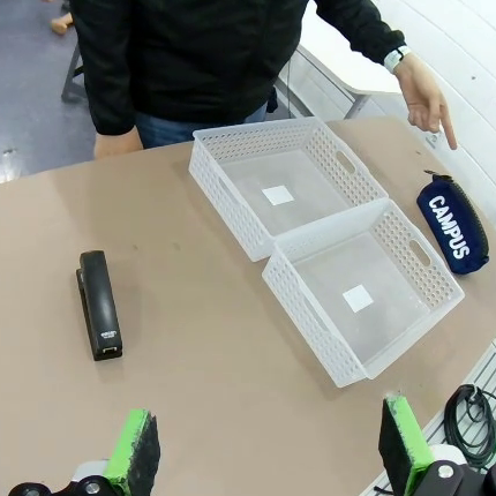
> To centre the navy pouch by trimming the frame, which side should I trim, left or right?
Left
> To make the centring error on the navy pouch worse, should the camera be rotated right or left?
Left
